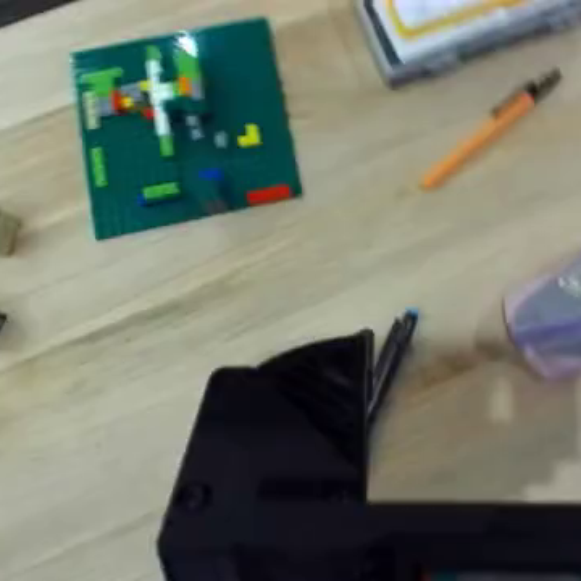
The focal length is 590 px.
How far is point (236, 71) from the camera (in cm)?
45.9
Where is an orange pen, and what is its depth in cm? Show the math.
Location: (510, 112)
Endpoints: (422, 184), (559, 71)
Span in the image = √((559 - 422)² + (184 - 71)²) = 178 px
Actual span ≈ 14.0 cm
Distance = focal length · actual span / span in the image = 590 · 14.0 / 178 = 46.4 cm
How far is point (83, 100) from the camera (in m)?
0.459
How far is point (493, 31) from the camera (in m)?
0.447
